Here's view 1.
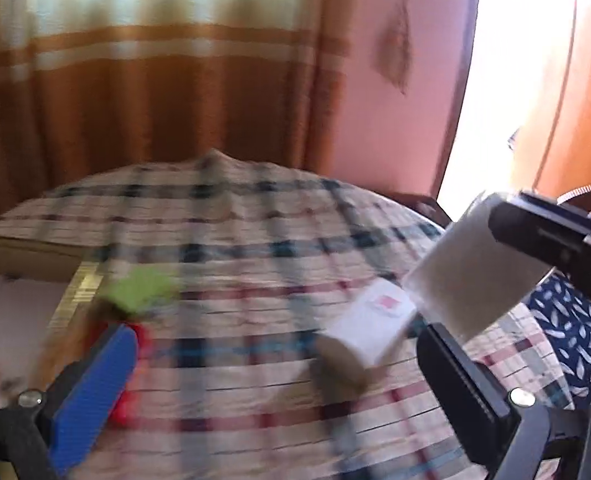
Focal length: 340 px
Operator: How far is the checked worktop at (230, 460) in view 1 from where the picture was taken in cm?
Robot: Approximately 15 centimetres.
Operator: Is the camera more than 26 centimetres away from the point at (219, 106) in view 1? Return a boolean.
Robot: True
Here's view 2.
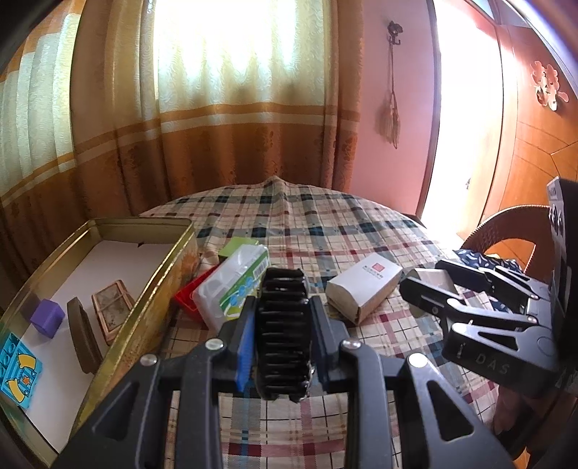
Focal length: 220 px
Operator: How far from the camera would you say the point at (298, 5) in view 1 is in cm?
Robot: Approximately 52 centimetres.
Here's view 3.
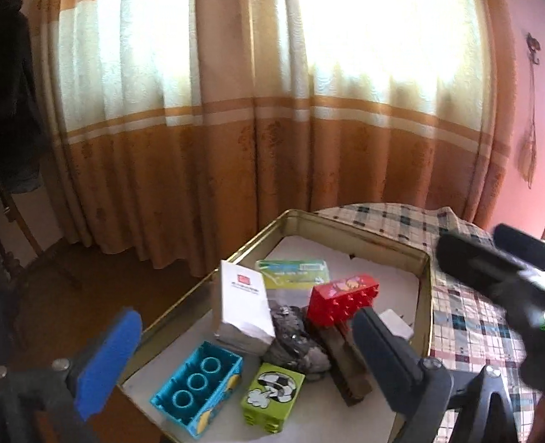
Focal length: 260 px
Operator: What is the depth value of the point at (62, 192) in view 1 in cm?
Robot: Approximately 33 centimetres.
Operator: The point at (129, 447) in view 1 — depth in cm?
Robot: Approximately 15 centimetres.
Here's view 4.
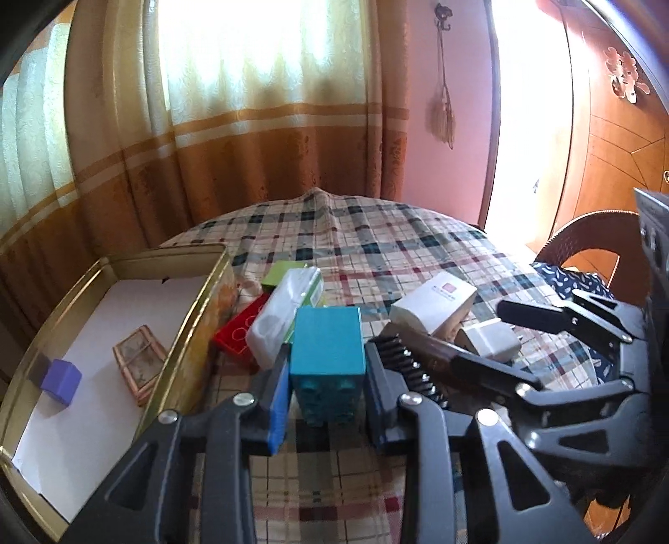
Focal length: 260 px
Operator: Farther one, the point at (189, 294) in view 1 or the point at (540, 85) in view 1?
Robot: The point at (540, 85) in view 1.
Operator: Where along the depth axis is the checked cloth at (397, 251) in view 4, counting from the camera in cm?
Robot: Approximately 30 centimetres.
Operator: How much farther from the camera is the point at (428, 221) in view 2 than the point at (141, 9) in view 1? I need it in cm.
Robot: 63 centimetres.
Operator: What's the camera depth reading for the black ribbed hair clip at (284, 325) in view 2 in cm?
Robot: Approximately 10 centimetres.
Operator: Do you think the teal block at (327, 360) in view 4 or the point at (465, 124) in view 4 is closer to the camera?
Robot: The teal block at (327, 360) in view 4.
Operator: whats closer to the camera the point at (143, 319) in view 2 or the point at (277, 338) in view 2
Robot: The point at (277, 338) in view 2.
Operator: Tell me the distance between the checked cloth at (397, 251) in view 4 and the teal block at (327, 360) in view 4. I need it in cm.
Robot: Approximately 23 centimetres.
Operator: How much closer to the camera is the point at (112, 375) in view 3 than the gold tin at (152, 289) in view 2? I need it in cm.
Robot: 8 centimetres.
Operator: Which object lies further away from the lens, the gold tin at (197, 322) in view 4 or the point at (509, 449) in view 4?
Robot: The gold tin at (197, 322) in view 4.
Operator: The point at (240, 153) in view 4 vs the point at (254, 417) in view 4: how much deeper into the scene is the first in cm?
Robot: Approximately 49 centimetres.
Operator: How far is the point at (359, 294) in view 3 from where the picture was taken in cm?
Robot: Approximately 20 centimetres.
